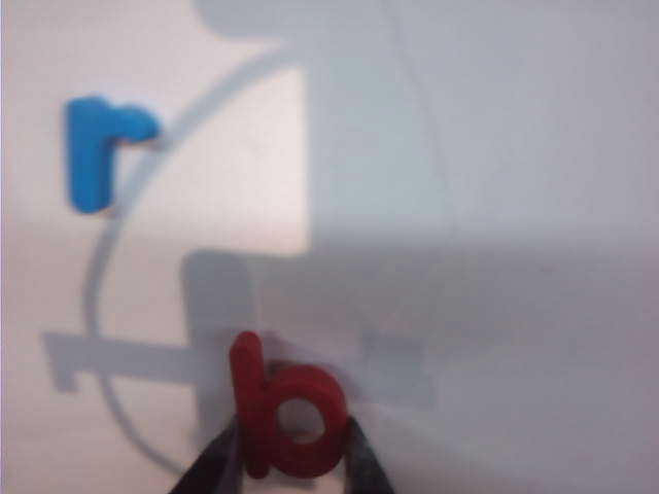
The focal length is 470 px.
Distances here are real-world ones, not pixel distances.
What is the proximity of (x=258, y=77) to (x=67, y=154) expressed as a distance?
0.041 metres

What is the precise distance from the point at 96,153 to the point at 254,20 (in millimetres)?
39

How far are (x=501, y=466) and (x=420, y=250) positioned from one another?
0.184ft

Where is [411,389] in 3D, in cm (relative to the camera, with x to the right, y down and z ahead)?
(1.7, 3.2, 10.5)

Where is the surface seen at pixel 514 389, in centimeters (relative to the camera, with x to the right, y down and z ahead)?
(3.8, 3.1, 10.1)

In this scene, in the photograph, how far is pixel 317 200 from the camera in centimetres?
9.2

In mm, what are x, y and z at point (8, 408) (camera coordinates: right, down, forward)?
(-88, 44, 126)

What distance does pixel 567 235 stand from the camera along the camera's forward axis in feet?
0.287

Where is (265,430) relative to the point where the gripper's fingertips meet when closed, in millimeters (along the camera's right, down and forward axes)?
(-6, 1, 1)

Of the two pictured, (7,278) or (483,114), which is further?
(7,278)

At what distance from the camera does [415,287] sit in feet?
0.314

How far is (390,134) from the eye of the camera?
8.6cm

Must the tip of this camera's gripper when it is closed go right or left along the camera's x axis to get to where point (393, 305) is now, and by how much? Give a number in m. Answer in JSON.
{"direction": "right", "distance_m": 0.021}

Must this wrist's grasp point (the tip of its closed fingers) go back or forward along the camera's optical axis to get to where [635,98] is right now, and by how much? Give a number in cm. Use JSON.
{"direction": "back", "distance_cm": 1.8}

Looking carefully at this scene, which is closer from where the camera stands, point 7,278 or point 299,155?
point 299,155

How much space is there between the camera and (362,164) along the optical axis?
88 mm

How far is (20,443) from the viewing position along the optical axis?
13.1cm

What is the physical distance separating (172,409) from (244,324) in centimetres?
3.3

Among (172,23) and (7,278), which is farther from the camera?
(7,278)

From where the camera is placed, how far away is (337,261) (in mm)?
96

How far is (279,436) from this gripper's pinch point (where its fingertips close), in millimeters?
7

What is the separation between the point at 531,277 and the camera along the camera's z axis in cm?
9.1

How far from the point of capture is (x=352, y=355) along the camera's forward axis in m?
0.104

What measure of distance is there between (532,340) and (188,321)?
75 millimetres
